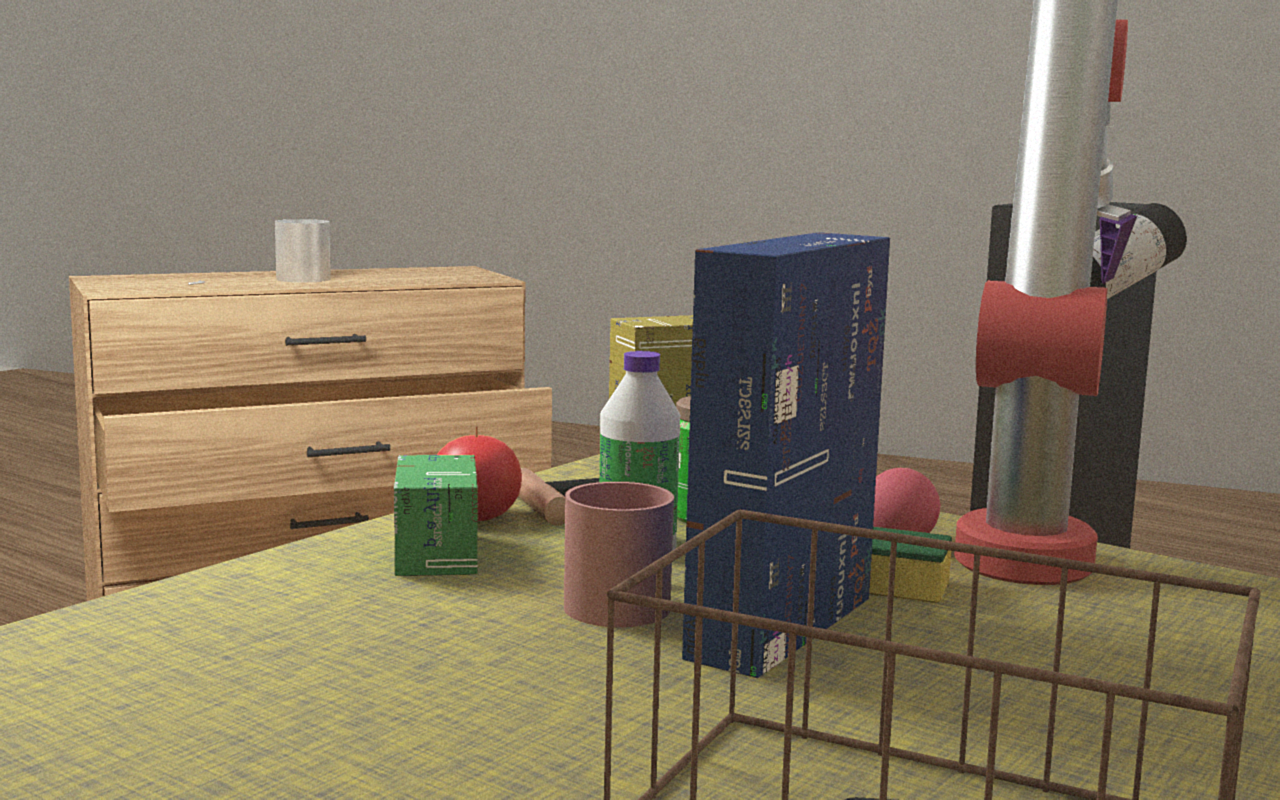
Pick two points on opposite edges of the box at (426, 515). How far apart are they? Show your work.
True size ≈ 6.4 cm
Edges: (394, 515), (476, 515)
Apparent size = 476 − 394 = 82 px
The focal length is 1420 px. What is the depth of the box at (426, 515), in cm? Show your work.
Depth = focal length × true size / apparent size = 1420 × 6.4 / 82 = 110.8 cm
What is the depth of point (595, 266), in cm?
472.8
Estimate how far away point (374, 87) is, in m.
4.878
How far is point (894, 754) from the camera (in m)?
0.825
